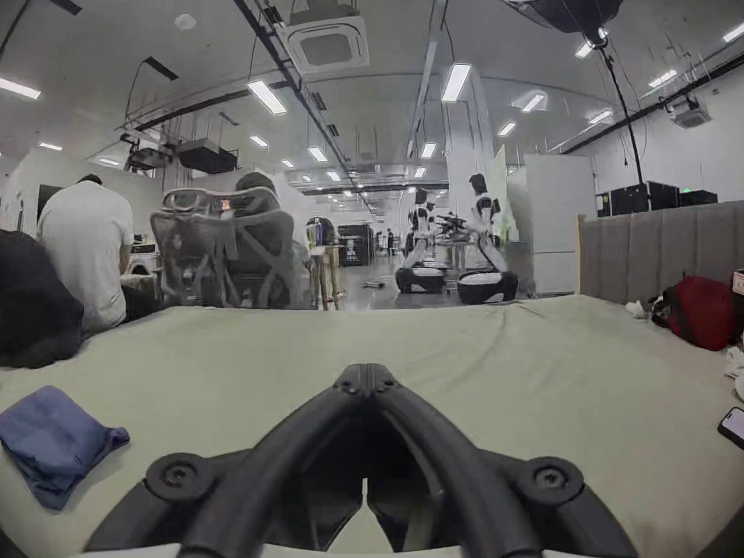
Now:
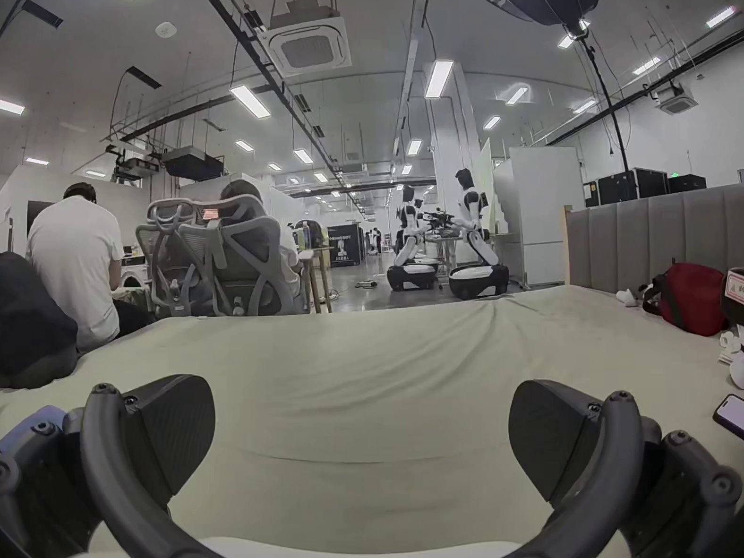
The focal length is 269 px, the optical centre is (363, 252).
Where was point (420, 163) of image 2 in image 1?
[433, 166]
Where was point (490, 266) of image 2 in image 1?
[499, 273]
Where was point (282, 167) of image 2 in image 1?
[295, 164]
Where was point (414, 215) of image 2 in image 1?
[425, 218]
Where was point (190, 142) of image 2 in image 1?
[204, 135]
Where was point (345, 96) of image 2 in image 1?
[361, 96]
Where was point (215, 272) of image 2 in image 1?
[226, 263]
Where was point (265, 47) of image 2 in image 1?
[284, 43]
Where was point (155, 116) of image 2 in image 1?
[171, 107]
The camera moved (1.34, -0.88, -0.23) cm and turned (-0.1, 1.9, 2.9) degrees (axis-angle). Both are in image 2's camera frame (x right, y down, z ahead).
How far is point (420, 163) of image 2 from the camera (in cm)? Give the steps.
In image 1: (433, 166)
Lens distortion: small
Corrected for the turn = (433, 166) rotated by (0.1, -1.9, -2.9) degrees = (419, 163)
Parallax in x = 419 - 420 = -1 px, too small to triangulate
Estimated depth ≈ 733.4 cm
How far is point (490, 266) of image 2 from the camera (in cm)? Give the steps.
In image 1: (499, 273)
Lens distortion: too large to triangulate
Estimated depth ≈ 289.1 cm
